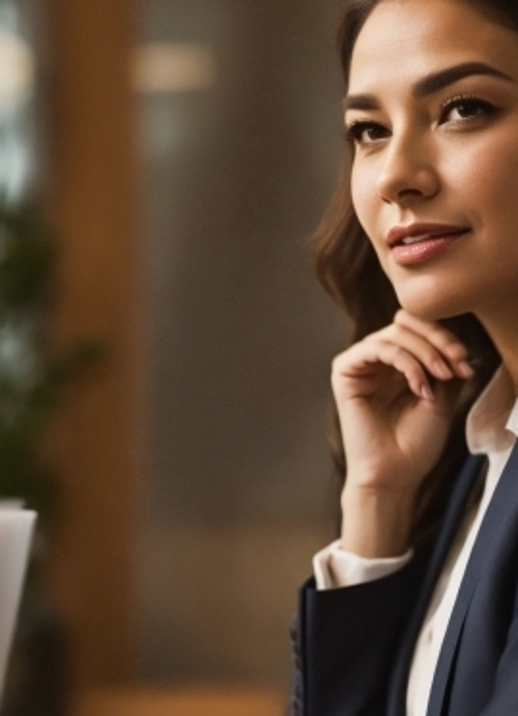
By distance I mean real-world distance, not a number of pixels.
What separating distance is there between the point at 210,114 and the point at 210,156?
140mm

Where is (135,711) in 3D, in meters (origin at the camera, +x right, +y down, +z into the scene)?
(-0.38, 1.10, 5.15)

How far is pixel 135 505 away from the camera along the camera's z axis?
5548 millimetres

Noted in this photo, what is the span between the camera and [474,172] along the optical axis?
152 centimetres

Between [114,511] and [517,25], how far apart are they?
4176 mm

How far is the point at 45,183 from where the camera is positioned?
5.53 metres

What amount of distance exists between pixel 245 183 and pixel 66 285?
69cm

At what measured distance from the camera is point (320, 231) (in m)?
1.89

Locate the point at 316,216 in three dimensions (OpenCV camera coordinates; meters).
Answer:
(0.19, -0.47, 5.42)

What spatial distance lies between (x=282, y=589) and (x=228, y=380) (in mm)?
725

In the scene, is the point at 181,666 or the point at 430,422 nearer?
the point at 430,422

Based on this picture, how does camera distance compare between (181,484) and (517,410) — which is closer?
(517,410)

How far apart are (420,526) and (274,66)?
393cm

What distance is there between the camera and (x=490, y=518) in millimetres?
1485

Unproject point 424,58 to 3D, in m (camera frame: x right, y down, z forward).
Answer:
(0.15, -0.28, 1.54)

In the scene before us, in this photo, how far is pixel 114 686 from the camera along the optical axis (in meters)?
5.58

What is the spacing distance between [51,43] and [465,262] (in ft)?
13.7

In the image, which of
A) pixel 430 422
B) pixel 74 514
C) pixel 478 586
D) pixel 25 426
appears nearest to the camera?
pixel 478 586

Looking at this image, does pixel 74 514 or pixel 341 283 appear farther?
pixel 74 514

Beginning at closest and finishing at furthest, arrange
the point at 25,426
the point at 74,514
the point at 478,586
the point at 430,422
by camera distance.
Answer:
1. the point at 478,586
2. the point at 430,422
3. the point at 25,426
4. the point at 74,514

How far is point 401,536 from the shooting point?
1675mm

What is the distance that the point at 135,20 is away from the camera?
5.49 m

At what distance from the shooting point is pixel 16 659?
490cm
